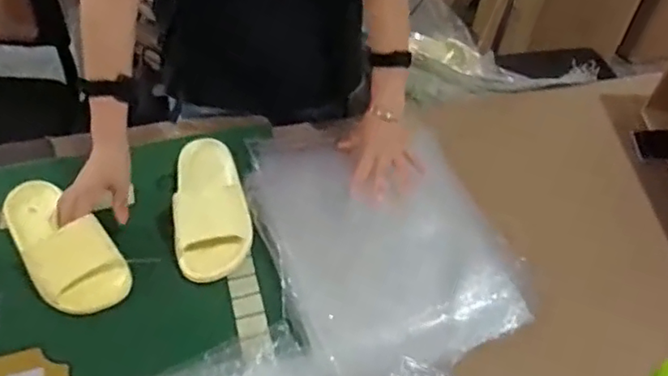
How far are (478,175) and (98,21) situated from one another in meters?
0.698

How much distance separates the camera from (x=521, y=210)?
42.10 inches

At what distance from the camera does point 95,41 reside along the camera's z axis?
2.559 ft

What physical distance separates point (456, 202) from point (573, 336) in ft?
1.130

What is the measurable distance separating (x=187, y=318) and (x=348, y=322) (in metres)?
0.207

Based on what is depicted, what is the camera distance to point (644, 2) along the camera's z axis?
5.957 feet

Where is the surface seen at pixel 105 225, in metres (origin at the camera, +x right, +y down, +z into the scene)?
(-0.302, 0.051, 0.811)

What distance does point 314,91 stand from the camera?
97.6cm

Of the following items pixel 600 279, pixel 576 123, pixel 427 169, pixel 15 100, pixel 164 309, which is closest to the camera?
pixel 164 309

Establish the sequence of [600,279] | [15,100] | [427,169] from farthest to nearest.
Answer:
[15,100] → [600,279] → [427,169]

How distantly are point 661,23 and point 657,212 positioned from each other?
4.478 feet

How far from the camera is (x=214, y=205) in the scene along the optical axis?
2.803 feet

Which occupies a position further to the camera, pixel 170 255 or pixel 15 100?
pixel 15 100

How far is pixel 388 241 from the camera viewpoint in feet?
2.677

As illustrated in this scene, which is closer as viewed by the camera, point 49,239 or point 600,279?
point 49,239

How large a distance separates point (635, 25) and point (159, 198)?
1687 millimetres

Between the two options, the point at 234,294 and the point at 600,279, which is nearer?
the point at 234,294

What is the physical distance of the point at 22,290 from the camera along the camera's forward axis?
0.784 meters

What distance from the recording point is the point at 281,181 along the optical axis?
897 mm

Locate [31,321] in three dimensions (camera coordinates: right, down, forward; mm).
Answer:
(-371, 166, 759)

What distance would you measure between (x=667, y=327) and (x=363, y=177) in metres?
0.516

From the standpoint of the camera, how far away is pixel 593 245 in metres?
0.971

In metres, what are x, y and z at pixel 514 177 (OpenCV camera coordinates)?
(0.347, -0.020, 1.079)
